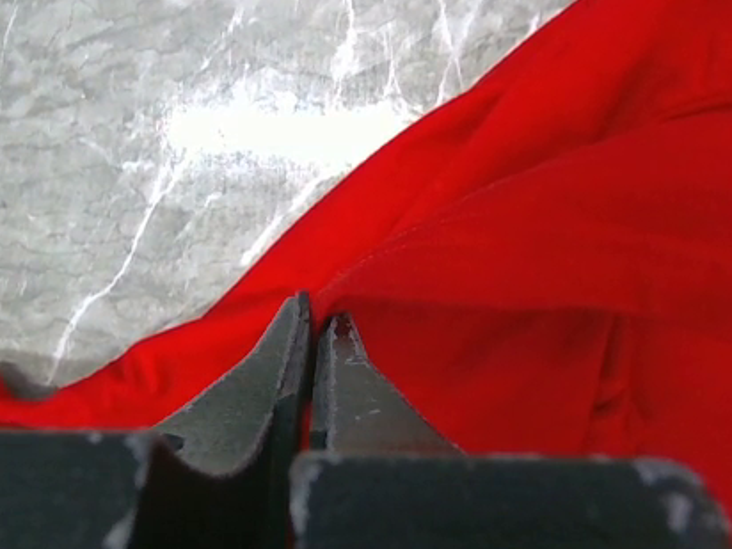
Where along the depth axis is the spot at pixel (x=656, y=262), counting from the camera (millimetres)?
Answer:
226 millimetres.
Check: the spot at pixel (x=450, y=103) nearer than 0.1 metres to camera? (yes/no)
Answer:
No.
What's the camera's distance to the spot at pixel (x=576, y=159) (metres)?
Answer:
0.218 metres.
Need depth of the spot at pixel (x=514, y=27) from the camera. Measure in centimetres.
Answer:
25.3 centimetres.
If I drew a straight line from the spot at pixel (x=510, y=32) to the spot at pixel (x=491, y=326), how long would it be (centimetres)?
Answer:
10.8 centimetres.
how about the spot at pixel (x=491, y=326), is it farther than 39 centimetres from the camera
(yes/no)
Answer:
No.
